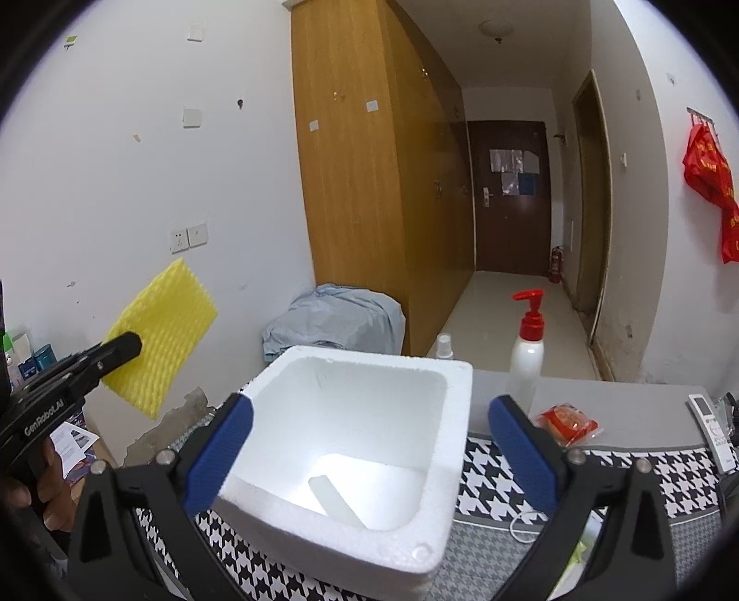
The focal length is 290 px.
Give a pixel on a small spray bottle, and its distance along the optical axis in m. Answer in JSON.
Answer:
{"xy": [445, 347], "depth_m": 0.340}

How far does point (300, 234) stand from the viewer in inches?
60.20

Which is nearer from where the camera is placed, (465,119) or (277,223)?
(277,223)

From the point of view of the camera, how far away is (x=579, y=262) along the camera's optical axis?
2.105 m

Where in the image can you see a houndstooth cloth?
[508, 481]

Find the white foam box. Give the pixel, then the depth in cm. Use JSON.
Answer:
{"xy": [370, 361], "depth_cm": 25.0}

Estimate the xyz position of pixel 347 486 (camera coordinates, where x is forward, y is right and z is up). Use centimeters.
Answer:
(26.7, -2.5, -18.6)

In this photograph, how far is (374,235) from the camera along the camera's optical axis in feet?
4.622

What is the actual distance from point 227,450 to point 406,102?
1683mm

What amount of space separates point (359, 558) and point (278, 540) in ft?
0.220

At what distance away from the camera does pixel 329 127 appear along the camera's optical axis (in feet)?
4.124

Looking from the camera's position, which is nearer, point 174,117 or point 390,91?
point 174,117

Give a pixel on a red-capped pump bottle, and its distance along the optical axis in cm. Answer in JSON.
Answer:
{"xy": [529, 352], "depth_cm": 26.5}

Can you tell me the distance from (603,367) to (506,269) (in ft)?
7.658

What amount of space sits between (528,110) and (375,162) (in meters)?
2.922

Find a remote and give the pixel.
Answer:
[709,412]

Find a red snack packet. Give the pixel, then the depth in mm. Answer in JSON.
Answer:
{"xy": [568, 419], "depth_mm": 296}

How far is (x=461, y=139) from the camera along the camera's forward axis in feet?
8.468

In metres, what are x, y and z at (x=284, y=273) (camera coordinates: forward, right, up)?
(1.462, -0.459, 0.221)

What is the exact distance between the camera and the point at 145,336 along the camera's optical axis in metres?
0.157

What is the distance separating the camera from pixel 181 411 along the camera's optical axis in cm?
95.6

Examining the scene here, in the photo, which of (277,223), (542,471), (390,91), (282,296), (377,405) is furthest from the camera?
(282,296)

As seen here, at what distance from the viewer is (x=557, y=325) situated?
80.09 inches
